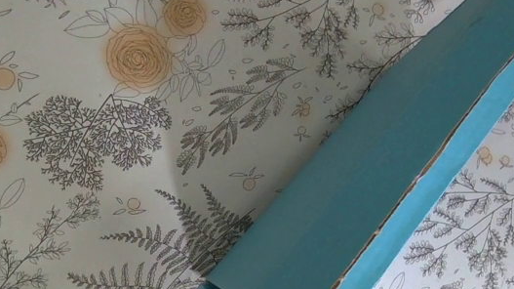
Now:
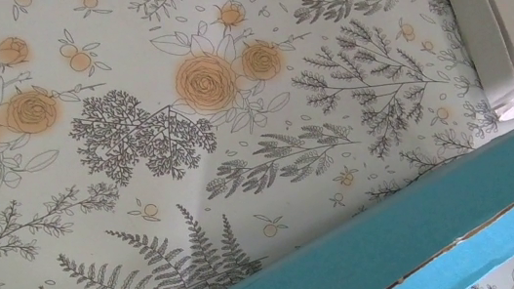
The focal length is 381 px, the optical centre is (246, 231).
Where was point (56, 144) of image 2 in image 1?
[18, 173]
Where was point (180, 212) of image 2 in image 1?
[161, 196]
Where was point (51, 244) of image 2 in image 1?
[56, 267]
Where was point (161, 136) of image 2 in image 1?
[115, 128]
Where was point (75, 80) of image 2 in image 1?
[8, 100]
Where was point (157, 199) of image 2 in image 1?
[135, 191]
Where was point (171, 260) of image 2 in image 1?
[169, 242]
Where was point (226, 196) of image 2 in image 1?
[198, 166]
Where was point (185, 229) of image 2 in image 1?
[172, 210]
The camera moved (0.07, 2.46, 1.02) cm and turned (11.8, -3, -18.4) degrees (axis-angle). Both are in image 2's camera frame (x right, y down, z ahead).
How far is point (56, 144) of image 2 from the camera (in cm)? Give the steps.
In image 1: (18, 173)
Lens distortion: small
Without the rotation = (18, 173) rotated by (-11.8, 3, 18.4) degrees = (66, 189)
Shift in y = 189 − 144 = 45 px
Pixels from centre = 189 − 231 = -42 px
Depth = (focal length × move down − pixels from centre × move ahead) / shift = (381 × 2.46 − (-42) × 1.02) / 45 = (937.26 − (-42.84)) / 45 = 980.1 / 45 = 21.8 cm
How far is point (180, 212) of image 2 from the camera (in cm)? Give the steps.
In image 1: (161, 196)
Lens distortion: small
Without the rotation = (161, 196) rotated by (-11.8, 3, 18.4) degrees = (184, 252)
Shift in y = 252 − 212 = 40 px
Pixels from centre = 252 − 231 = 21 px
Depth = (focal length × move down − pixels from centre × move ahead) / shift = (381 × 2.46 − 21 × 1.02) / 40 = (937.26 − 21.42) / 40 = 915.84 / 40 = 22.9 cm
